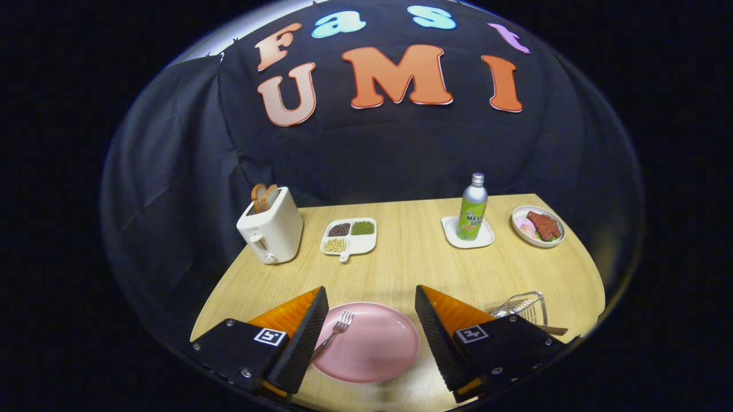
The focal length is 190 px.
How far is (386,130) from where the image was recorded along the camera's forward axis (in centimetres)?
61.3

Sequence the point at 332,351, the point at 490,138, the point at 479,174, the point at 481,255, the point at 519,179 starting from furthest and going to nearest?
the point at 519,179 → the point at 490,138 → the point at 481,255 → the point at 479,174 → the point at 332,351

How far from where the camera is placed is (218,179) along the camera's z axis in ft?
2.239

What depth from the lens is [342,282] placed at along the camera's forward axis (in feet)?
1.348

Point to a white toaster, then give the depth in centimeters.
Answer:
(272,229), 42.0 centimeters

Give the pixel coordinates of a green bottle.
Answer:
[473, 209]

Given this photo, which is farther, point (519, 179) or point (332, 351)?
point (519, 179)

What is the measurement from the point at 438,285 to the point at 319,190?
0.682 meters

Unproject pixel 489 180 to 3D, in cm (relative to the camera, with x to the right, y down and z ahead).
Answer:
(48.4, -15.7, 65.5)

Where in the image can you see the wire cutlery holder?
(524, 306)

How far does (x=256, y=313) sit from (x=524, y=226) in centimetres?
76.0

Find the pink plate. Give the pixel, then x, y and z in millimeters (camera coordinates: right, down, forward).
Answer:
[375, 346], at (6, 267, 249)

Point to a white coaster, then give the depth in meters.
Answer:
(452, 234), 0.489 meters

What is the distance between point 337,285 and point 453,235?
1.120ft

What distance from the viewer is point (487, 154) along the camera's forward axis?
0.592m

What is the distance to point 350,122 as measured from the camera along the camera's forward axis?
0.611 metres

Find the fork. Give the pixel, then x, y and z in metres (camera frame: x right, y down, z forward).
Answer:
(337, 329), at (-0.066, 0.252, 0.286)

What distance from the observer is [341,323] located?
0.301 metres

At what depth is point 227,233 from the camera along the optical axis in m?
0.790

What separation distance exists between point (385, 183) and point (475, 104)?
515mm

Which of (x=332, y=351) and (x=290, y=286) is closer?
(x=332, y=351)

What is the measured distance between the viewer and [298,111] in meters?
0.597

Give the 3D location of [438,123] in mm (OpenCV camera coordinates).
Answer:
(236, -366, 560)
